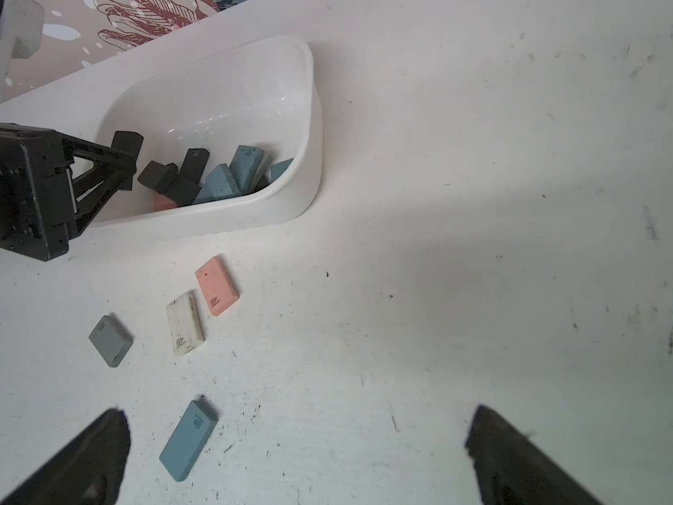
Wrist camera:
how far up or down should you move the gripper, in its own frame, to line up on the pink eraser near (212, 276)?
down by 8.8cm
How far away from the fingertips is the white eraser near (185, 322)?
23.1cm
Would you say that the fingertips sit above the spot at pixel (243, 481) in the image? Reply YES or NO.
YES
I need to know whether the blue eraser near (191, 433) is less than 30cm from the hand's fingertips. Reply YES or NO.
YES
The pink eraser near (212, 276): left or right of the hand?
left
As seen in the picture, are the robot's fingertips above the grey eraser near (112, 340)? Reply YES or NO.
NO
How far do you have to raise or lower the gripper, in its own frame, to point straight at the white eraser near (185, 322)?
down by 11.7cm
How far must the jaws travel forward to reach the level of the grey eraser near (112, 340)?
18.5cm
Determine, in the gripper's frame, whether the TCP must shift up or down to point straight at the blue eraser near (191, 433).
down
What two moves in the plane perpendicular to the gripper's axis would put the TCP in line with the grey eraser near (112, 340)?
left by 17.4cm and down by 14.7cm
